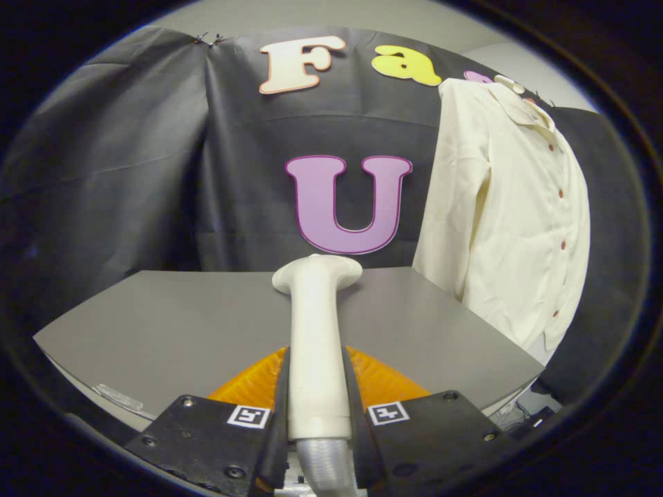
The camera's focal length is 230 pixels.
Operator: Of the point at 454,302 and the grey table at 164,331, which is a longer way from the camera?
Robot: the point at 454,302
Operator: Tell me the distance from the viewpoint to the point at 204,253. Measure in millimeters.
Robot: 517 mm
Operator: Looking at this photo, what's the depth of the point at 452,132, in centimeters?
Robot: 22.8 cm
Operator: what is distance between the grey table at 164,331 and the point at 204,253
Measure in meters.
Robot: 0.403 m
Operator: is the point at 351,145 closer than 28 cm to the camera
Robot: no
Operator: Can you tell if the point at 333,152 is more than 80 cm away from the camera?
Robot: no
